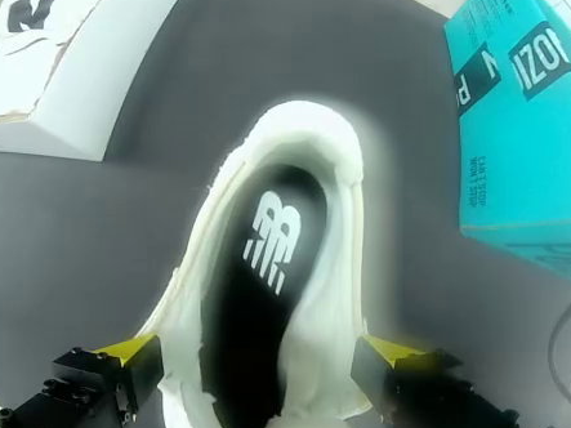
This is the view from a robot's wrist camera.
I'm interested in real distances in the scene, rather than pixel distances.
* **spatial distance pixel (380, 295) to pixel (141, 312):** 20.0 cm
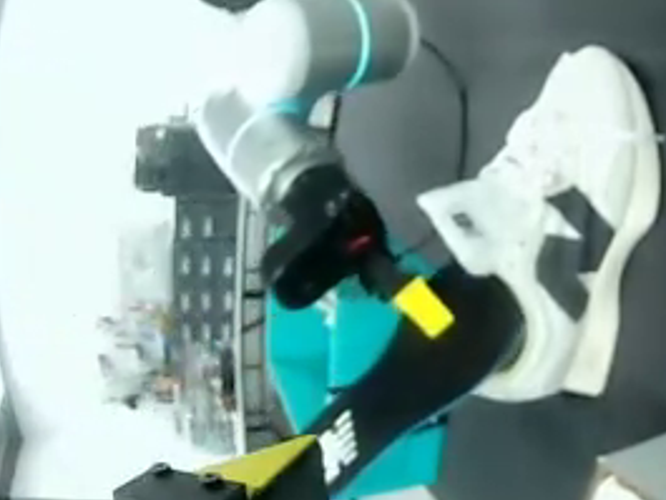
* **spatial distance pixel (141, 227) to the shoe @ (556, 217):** 303.8 cm
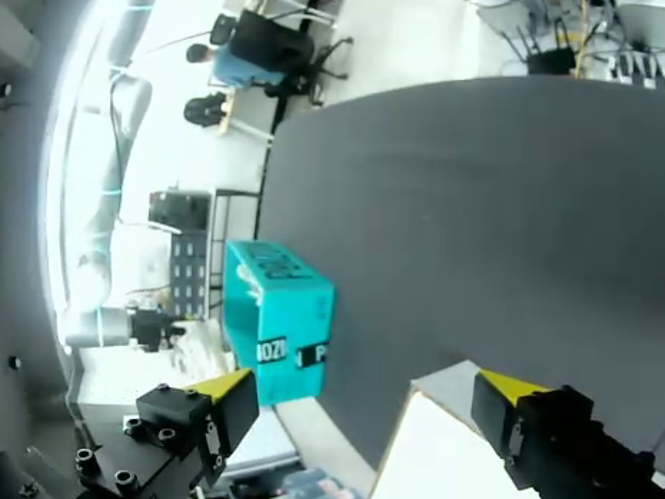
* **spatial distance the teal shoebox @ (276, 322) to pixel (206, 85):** 303.8 cm
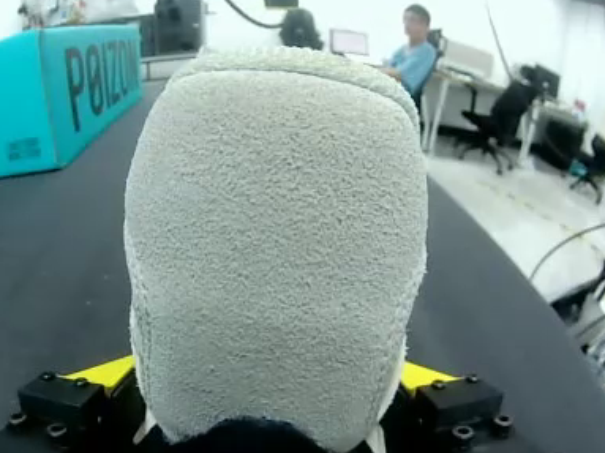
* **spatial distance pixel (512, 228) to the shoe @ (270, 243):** 231.6 cm
